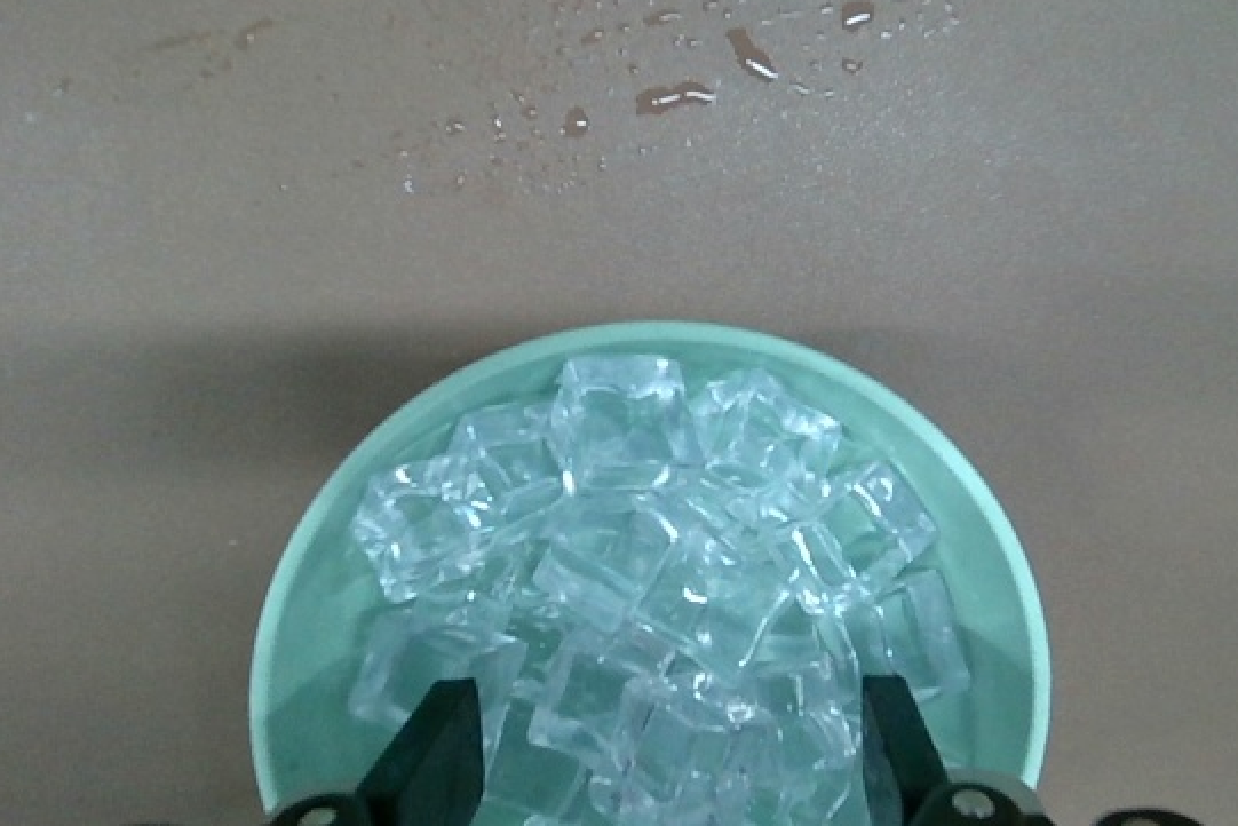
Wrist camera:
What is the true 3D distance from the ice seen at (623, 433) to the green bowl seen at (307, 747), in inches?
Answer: 3.1 inches
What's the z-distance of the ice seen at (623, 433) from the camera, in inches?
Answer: 6.4 inches
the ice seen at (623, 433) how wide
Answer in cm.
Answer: 2.5 centimetres
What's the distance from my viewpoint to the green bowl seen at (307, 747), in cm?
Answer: 15.4 centimetres
